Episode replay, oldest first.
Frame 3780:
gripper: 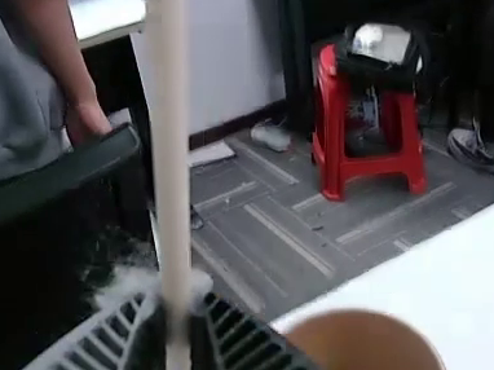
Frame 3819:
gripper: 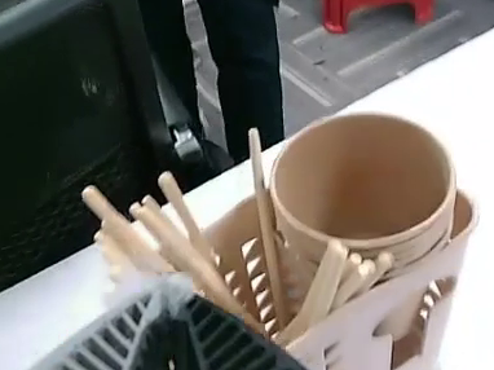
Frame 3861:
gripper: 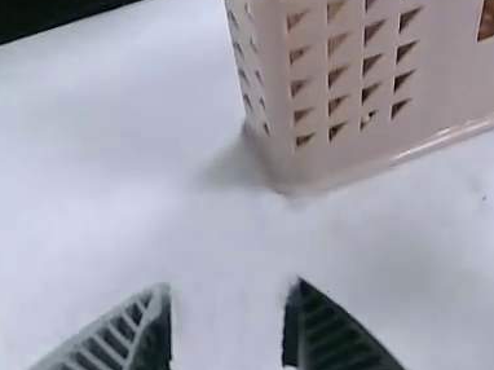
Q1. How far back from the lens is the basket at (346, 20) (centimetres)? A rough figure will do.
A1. About 22 cm.

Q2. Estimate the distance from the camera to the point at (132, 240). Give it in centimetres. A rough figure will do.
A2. About 28 cm.

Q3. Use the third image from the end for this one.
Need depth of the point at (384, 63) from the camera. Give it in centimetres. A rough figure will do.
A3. About 179 cm.

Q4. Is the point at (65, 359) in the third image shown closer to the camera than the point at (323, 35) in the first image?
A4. Yes.

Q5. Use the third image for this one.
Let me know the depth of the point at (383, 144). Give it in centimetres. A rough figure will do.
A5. About 28 cm.

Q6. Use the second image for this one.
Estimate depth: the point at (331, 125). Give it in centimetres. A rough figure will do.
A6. About 27 cm.

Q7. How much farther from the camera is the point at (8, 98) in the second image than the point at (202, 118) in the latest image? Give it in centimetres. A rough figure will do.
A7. 27 cm.

